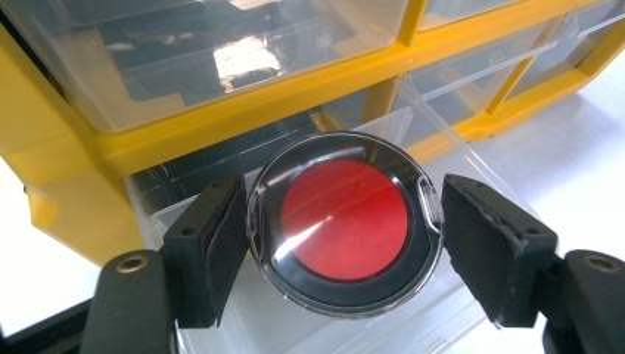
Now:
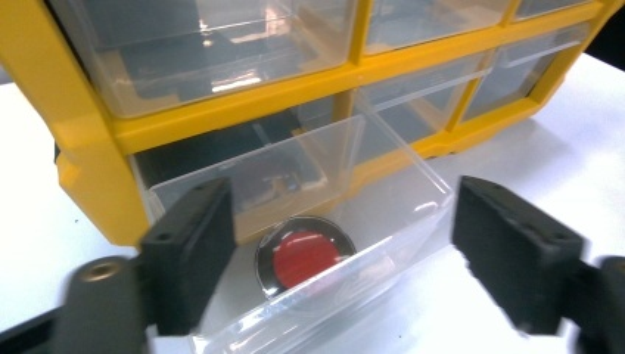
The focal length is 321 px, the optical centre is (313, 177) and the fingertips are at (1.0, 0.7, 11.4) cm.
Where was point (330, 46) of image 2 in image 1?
[372, 19]
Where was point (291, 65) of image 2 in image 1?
[321, 47]
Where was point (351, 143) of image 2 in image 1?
[392, 141]
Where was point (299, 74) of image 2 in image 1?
[337, 61]
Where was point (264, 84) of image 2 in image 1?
[293, 76]
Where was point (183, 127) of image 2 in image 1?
[192, 137]
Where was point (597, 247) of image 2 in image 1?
out of view
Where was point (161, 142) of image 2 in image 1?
[165, 158]
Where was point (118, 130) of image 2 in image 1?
[105, 149]
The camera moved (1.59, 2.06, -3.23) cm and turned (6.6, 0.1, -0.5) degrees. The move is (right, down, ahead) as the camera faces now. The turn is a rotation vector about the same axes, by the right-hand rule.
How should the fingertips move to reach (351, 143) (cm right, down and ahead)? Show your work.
In image 1: (392, 141)
Lens distortion: small
Without the rotation = (392, 141) rotated by (-6.6, -0.1, 0.5) degrees = (391, 179)
Parallax in x = 391 - 351 = 40 px
Pixels from centre = 391 - 313 = 78 px
Depth = (focal length × move right - pixels from centre × move ahead) / parallax = (321 × 1.59 - 78 × (-3.23)) / 40 = (510.39 - (-251.94)) / 40 = 762.33 / 40 = 19.1 cm
Right of the camera = (x - centre x) × depth / focal length = (351 - 313) × 19.1 / 321 = 2.3 cm
Down from the camera = (y - centre y) × depth / focal length = (143 - 177) × 19.1 / 321 = -2.0 cm
From the fingertips = (right, down, depth) - fingertips = (2.3, -2.0, 19.1) - (1.0, 0.7, 11.4) = (1.3, -2.7, 7.7) cm
If I closed now, would that point be between the fingertips? no
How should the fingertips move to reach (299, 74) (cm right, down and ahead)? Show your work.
In image 1: (337, 61)
Lens distortion: small
Without the rotation = (337, 61) rotated by (-6.6, -0.1, 0.5) degrees = (336, 102)
Parallax in x = 336 - 299 = 37 px
Pixels from centre = 336 - 313 = 23 px
Depth = (focal length × move right - pixels from centre × move ahead) / parallax = (321 × 1.59 - 23 × (-3.23)) / 37 = (510.39 - (-74.29)) / 37 = 584.68 / 37 = 15.8 cm
Right of the camera = (x - centre x) × depth / focal length = (299 - 313) × 15.8 / 321 = -0.7 cm
Down from the camera = (y - centre y) × depth / focal length = (74 - 177) × 15.8 / 321 = -5.1 cm
From the fingertips = (right, down, depth) - fingertips = (-0.7, -5.1, 15.8) - (1.0, 0.7, 11.4) = (-1.7, -5.8, 4.4) cm
If I closed now, would that point be between the fingertips? no
